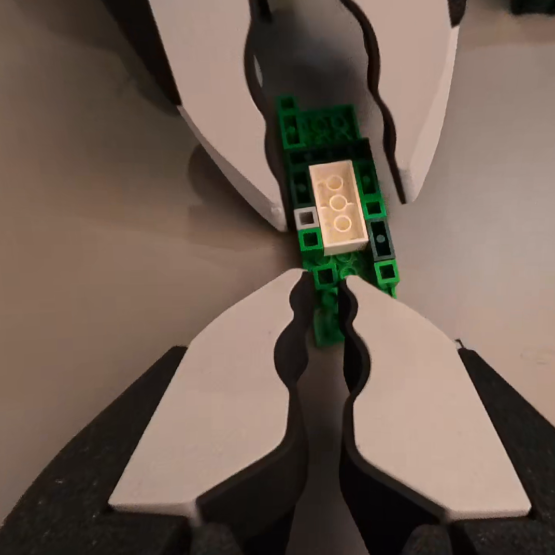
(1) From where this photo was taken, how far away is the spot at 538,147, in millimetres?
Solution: 171 mm.
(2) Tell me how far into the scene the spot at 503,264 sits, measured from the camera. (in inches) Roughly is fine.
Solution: 6 in.
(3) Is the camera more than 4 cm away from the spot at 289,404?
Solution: Yes.
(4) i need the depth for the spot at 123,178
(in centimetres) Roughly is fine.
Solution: 18 cm.
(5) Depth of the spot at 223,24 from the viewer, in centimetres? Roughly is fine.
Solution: 12 cm.
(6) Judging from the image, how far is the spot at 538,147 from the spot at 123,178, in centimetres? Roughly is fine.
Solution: 17 cm.
